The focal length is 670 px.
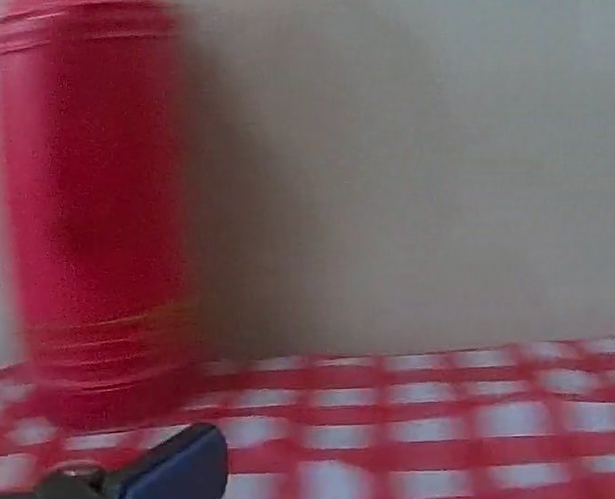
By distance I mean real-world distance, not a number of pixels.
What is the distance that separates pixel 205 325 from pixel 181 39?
24.0cm

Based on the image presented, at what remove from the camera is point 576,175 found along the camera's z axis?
53.3 centimetres

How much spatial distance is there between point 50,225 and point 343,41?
10.62 inches

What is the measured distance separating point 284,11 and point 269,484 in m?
0.362

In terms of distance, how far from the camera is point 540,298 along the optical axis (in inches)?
21.79

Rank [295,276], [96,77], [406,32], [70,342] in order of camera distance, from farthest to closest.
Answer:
[295,276] → [406,32] → [70,342] → [96,77]

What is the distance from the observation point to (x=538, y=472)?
1.142 feet

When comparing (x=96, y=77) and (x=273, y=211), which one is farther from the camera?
(x=273, y=211)

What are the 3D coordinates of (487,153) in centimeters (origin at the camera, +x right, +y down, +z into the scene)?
(14.4, -7.9, 53.8)

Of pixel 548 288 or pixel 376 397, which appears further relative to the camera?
pixel 548 288

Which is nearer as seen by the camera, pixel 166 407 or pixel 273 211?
pixel 166 407

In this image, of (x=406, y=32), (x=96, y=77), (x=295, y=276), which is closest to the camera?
(x=96, y=77)

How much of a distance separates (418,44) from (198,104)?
185mm

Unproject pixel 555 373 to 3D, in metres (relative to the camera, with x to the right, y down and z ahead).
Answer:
(0.179, 0.091, 0.470)

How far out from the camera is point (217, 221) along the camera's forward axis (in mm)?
568

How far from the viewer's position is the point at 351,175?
55.1 centimetres

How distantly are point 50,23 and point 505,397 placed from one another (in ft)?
1.254

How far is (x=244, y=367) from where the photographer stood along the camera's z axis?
0.542 metres

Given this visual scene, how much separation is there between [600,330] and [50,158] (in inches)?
18.07

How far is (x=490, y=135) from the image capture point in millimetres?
535

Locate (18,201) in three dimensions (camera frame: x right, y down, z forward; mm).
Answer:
(-193, -32, 424)

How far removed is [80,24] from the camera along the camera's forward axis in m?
0.391

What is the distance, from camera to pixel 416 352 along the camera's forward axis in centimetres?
57.1
